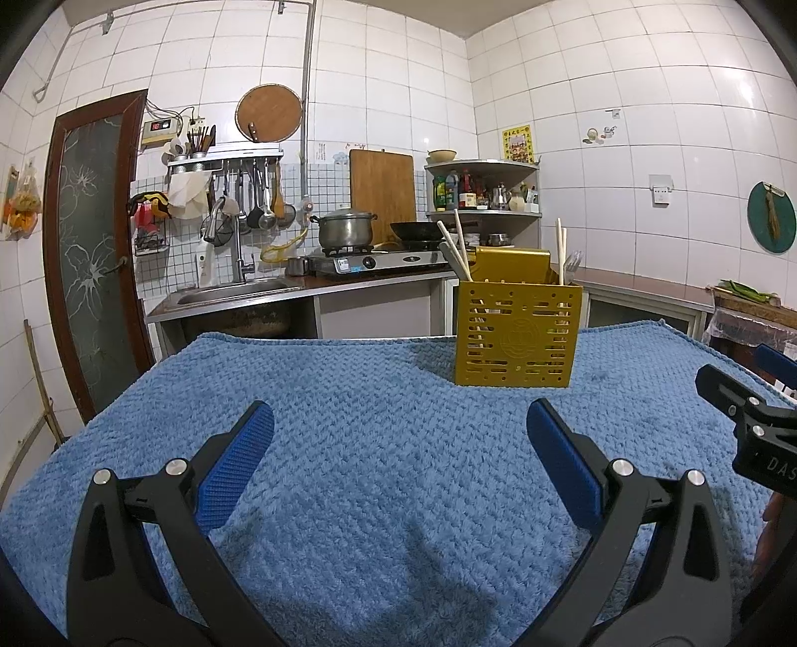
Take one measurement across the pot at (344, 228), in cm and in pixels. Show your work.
Actual size: about 16.4 cm
Edge pixels: (342, 209), (345, 247)
Size in the image = sqrt((345 - 342)^2 + (247 - 209)^2) = 38 px
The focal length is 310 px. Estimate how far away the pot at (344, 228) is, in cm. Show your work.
Distance = focal length * actual size / size in the image = 310 * 16.4 / 38 = 133.8 cm
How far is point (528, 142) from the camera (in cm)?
168.9
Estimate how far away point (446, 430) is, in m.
0.281
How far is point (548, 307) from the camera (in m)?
0.325
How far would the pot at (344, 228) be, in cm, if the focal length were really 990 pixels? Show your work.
Distance = focal length * actual size / size in the image = 990 * 16.4 / 38 = 427.3 cm
